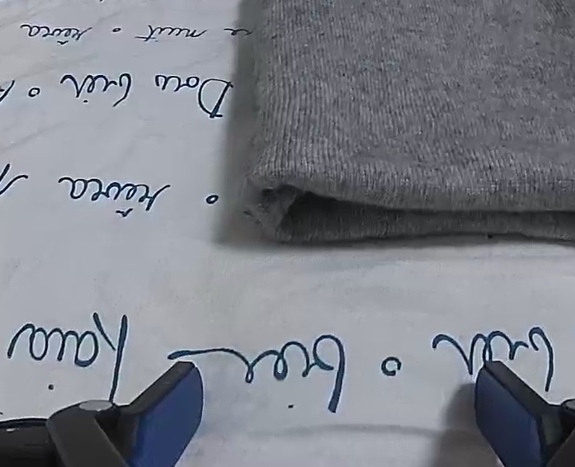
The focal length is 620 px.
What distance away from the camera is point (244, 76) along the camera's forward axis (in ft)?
0.897

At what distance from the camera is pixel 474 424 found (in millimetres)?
153

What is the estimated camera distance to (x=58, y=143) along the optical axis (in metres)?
0.235

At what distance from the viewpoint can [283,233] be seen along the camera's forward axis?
0.194 meters

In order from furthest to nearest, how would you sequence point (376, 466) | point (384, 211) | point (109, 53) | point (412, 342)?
point (109, 53), point (384, 211), point (412, 342), point (376, 466)

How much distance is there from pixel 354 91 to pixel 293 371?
10.2 centimetres

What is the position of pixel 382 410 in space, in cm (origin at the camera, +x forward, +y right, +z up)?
(15.6, 2.4, -4.6)

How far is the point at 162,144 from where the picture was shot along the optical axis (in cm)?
23.5

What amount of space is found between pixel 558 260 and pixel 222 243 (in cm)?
11.1

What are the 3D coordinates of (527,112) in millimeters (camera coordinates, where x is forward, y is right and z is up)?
(222, 92, 47)

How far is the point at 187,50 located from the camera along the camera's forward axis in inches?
11.55

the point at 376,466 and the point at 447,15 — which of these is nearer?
the point at 376,466

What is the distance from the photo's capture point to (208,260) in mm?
191

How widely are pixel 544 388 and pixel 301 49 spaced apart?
143mm

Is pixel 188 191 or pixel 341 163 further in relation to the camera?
pixel 188 191

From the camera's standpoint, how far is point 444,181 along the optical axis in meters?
0.182

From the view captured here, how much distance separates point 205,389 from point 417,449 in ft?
0.190
